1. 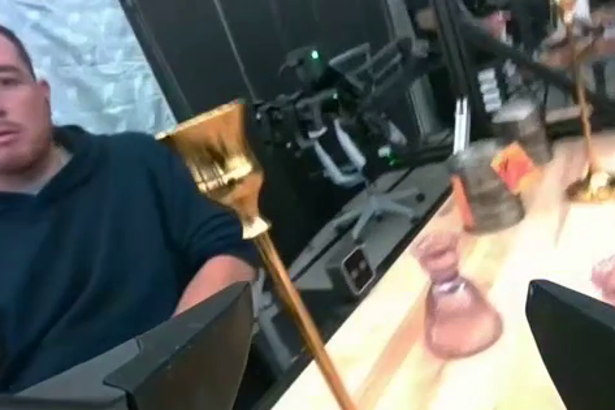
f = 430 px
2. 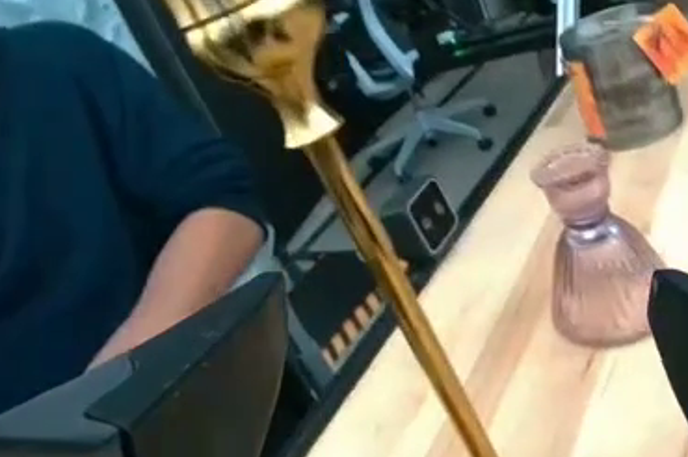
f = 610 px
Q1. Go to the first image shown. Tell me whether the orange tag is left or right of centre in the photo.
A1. right

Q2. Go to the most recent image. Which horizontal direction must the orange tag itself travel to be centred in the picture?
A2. left

